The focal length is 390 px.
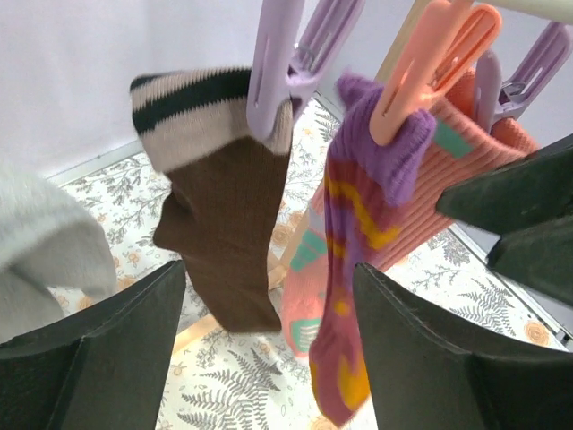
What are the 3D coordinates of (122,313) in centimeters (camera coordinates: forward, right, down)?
(8.9, -3.9, 2.3)

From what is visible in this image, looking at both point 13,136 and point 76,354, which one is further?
point 13,136

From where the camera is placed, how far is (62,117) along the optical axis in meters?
0.486

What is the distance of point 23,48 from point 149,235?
0.831 feet

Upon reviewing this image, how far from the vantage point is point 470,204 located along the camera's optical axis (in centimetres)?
17.3

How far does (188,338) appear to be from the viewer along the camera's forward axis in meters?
0.459

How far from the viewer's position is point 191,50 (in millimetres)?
556

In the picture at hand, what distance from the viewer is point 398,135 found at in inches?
6.04

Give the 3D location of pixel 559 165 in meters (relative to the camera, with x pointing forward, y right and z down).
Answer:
(0.167, 0.117, -0.021)

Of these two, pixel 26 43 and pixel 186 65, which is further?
pixel 186 65

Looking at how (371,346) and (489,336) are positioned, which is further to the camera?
(371,346)

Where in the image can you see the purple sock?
[346, 251]

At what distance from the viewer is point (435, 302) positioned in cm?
57.1

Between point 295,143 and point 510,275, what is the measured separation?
0.559 meters

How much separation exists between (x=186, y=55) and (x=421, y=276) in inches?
18.91

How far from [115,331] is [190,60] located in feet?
1.847

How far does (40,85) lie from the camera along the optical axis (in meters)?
0.435

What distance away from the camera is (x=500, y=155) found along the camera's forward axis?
0.174 m
